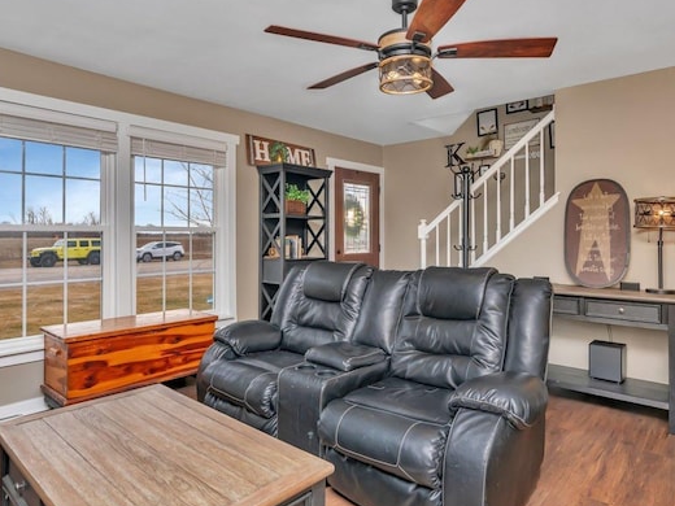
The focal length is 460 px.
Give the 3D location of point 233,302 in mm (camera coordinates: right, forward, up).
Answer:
(-1031, 4537, -487)

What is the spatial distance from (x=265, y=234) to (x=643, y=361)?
345 centimetres

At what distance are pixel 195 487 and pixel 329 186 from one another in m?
4.25

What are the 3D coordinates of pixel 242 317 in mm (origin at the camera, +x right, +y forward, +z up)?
(-962, 4644, -641)

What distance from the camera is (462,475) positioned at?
1.82 meters

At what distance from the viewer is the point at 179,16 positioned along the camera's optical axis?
261 cm

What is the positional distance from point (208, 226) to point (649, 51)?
3.79 meters

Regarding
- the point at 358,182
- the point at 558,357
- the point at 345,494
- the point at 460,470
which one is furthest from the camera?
the point at 358,182

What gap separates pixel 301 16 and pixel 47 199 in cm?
229

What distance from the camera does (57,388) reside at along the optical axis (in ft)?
10.3

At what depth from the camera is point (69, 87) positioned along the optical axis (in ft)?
11.0

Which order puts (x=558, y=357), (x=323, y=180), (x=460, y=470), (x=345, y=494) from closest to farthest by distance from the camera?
(x=460, y=470), (x=345, y=494), (x=558, y=357), (x=323, y=180)

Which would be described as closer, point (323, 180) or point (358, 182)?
point (323, 180)

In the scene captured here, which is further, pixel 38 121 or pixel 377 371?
pixel 38 121

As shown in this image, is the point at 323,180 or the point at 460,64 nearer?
the point at 460,64

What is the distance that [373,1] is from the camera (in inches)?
97.4

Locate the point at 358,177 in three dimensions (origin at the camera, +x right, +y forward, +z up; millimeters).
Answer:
(274, 5970, 991)

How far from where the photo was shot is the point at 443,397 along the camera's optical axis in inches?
90.2

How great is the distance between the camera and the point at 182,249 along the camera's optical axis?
419 cm

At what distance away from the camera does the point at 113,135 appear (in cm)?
360

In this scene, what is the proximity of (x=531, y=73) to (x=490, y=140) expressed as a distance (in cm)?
146

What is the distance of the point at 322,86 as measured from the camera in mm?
2959

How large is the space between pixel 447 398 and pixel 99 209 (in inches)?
117
